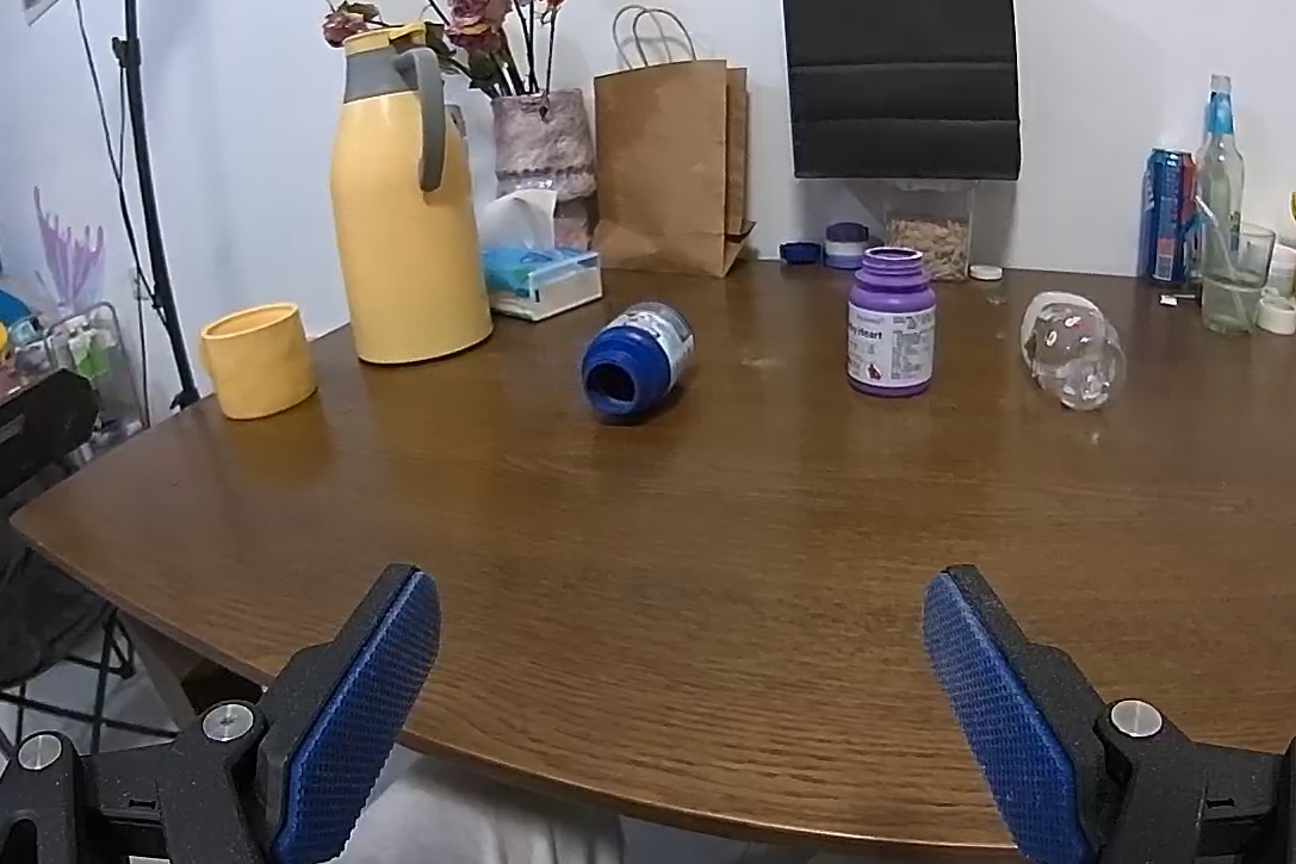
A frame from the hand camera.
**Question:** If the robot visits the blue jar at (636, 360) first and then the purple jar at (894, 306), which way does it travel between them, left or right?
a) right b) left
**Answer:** a) right

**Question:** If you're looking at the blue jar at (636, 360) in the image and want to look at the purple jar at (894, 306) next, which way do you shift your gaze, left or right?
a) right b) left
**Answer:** a) right

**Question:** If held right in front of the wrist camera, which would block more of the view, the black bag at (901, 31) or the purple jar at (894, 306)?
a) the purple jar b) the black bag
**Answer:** b) the black bag

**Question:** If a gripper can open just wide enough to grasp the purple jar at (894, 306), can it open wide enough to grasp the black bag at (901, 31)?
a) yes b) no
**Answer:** b) no

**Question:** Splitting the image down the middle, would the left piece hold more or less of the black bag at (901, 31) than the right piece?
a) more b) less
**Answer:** b) less

